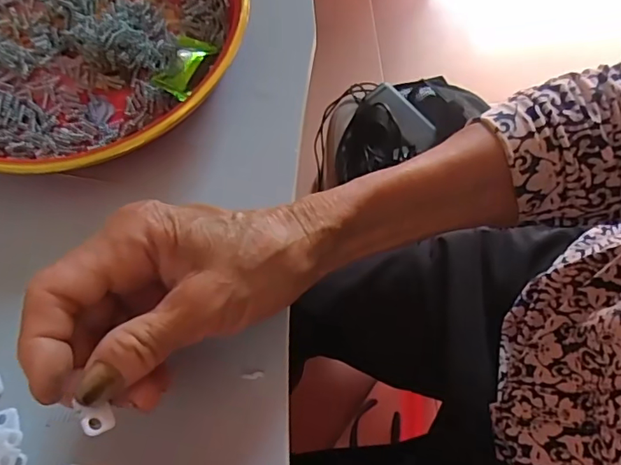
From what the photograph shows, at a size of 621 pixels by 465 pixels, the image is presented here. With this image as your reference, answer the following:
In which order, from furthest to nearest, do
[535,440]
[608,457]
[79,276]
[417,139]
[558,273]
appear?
[417,139] > [558,273] > [535,440] > [608,457] > [79,276]

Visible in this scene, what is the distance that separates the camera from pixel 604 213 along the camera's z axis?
29.5 cm

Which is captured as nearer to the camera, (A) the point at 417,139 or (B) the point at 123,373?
(B) the point at 123,373

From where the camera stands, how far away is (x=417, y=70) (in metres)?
1.48

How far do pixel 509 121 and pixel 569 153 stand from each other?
3.8 centimetres

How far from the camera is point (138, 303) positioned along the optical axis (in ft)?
0.74

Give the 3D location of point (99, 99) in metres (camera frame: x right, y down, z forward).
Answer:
(-0.130, -0.082, 0.313)

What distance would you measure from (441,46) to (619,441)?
144.4 cm

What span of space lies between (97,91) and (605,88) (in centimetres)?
29.9

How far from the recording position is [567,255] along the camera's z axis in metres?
0.39

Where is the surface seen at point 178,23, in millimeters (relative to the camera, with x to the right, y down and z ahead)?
(-86, -136, 328)

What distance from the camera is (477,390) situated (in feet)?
1.49

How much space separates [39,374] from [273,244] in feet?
0.32

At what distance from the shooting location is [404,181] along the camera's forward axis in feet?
0.82

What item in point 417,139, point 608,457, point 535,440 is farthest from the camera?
point 417,139

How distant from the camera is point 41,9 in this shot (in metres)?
0.34

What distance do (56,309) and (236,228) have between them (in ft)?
0.24

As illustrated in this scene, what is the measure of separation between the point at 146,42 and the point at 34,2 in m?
0.09

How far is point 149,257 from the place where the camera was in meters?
0.21

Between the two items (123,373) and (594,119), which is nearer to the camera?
(123,373)

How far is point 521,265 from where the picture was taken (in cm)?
40.9

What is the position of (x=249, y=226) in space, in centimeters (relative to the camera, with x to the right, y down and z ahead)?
(-2.6, -0.3, 21.2)
